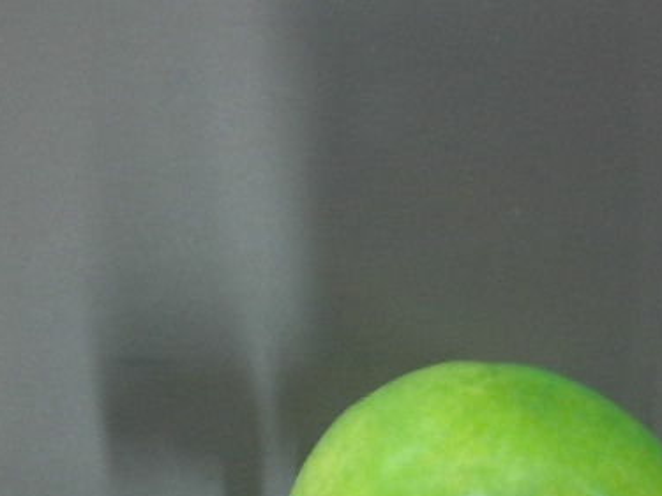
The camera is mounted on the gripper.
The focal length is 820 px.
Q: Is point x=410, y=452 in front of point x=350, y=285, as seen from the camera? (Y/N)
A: Y
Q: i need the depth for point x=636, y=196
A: 17.2 cm
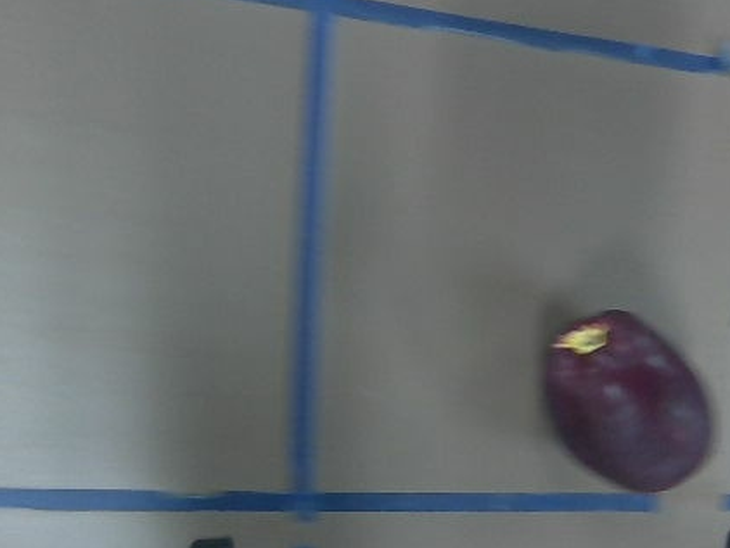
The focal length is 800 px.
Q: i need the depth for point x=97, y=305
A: 36.6 cm
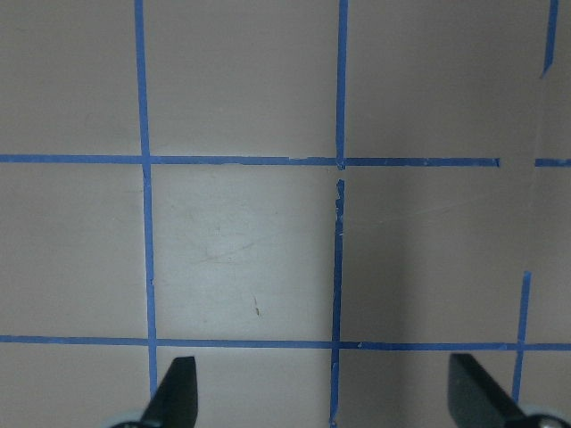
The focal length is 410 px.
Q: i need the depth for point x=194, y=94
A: 49.9 cm
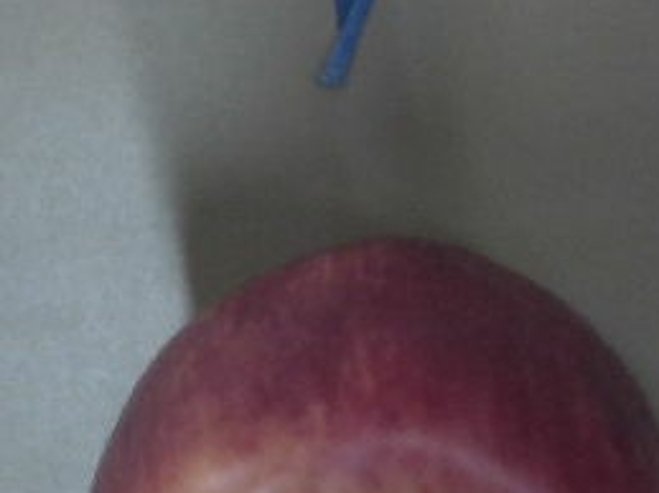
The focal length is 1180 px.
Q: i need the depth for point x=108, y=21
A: 16.2 cm
